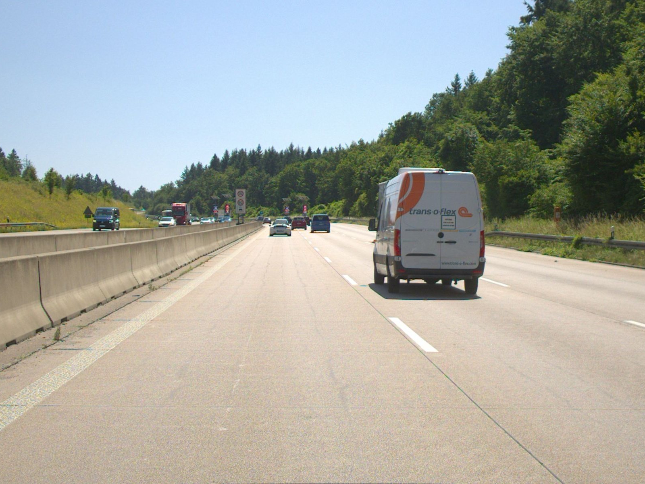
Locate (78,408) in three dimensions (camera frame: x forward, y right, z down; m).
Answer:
(11.79, -2.08, 1.41)

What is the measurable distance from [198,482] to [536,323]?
562 inches

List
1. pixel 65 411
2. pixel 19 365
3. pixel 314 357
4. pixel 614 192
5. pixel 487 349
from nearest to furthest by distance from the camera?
pixel 65 411, pixel 19 365, pixel 314 357, pixel 487 349, pixel 614 192

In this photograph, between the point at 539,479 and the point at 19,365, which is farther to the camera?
the point at 19,365

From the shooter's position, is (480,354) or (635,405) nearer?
(635,405)

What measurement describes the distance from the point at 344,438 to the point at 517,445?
1269 millimetres

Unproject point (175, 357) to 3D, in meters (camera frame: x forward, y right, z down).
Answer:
(16.23, -1.73, 1.34)

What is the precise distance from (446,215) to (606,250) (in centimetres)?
3192

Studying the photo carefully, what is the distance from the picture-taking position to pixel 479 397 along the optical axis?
12810mm

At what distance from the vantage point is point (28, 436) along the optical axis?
1018cm

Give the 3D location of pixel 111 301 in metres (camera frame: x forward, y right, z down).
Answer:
(24.59, -3.75, 1.05)

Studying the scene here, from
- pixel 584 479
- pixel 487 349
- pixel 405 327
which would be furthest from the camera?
pixel 405 327

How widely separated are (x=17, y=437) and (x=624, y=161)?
67963mm

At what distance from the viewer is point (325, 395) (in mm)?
12914

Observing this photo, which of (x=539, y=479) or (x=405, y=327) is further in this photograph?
(x=405, y=327)

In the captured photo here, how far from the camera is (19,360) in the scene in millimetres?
15618

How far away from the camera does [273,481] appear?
8.51m

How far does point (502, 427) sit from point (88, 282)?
13.3 m

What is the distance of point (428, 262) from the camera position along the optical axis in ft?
89.0

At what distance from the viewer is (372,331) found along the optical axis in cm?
2017

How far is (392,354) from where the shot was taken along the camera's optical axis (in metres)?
16.8

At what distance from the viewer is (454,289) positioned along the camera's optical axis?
95.1 ft

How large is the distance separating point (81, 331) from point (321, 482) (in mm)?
11849
